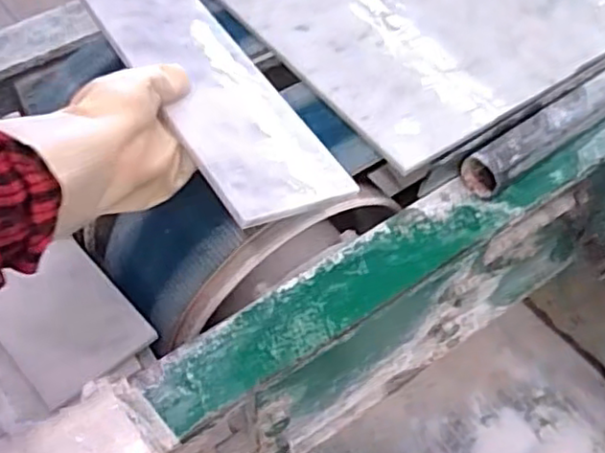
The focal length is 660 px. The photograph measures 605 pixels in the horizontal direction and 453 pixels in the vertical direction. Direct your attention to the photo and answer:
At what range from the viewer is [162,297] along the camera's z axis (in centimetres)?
54.5

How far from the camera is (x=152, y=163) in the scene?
17.99 inches

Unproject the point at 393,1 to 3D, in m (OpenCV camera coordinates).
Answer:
(0.087, -0.217, 0.662)

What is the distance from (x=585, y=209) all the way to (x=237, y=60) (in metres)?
0.410

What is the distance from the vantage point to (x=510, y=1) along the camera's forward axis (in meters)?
0.683

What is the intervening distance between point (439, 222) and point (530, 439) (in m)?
0.794

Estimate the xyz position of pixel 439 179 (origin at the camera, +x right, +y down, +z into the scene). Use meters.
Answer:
(0.116, -0.039, 0.573)

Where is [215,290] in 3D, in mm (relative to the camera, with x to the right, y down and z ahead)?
(-71, 52, 525)

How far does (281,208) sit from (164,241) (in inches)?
5.61

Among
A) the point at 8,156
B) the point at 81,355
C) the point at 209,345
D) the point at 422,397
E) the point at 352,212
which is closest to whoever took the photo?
the point at 8,156

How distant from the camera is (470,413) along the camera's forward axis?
1.204 m

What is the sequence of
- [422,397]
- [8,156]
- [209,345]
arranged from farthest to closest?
[422,397] > [209,345] > [8,156]

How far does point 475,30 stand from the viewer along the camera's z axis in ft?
2.134

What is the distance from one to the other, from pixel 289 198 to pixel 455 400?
2.876ft

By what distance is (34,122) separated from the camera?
40.3 centimetres

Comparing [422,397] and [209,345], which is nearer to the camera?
[209,345]

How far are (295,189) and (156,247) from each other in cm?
15.2

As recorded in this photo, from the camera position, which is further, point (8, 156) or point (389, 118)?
point (389, 118)

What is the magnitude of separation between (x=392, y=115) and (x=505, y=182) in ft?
0.366

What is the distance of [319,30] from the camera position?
25.33 inches

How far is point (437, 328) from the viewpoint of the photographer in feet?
2.162

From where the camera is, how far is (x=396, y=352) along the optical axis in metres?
0.643
